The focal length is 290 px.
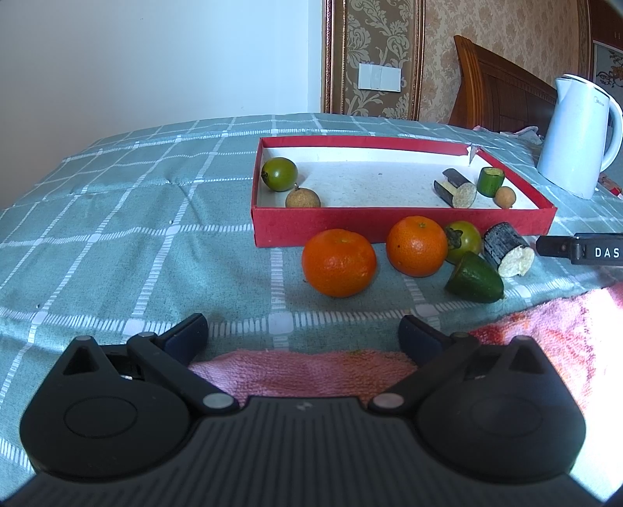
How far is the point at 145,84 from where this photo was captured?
0.671 metres

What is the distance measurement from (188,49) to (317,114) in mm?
462

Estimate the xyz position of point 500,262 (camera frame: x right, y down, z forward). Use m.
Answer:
(0.148, 0.012, 0.182)

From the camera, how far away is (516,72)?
100.1 cm

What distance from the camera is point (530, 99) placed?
1.091 meters

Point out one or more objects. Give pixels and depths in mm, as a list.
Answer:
- green persimmon [465, 240]: 184 mm
- pink towel [304, 371]: 117 mm
- green avocado-like fruit [475, 279]: 159 mm

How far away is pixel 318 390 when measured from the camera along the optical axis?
0.108 m

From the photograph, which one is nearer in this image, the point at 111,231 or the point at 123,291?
the point at 123,291

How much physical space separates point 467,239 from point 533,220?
12.1 cm

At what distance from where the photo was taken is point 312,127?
1.752ft

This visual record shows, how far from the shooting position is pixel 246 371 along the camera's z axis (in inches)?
4.48

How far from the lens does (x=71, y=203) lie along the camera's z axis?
0.927 ft

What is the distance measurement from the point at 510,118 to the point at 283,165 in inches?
56.41

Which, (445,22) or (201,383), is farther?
(445,22)

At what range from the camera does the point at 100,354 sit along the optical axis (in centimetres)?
7.2

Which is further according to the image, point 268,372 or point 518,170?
point 518,170

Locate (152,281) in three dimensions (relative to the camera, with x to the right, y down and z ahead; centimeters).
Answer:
(-10.5, 2.4, 18.2)

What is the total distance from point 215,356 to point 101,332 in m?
0.079
